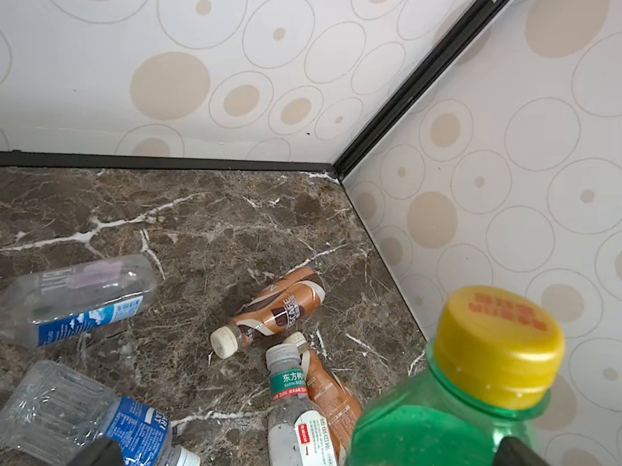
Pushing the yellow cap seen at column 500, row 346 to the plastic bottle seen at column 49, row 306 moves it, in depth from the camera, farther
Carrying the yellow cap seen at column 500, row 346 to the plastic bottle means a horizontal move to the left in the frame.
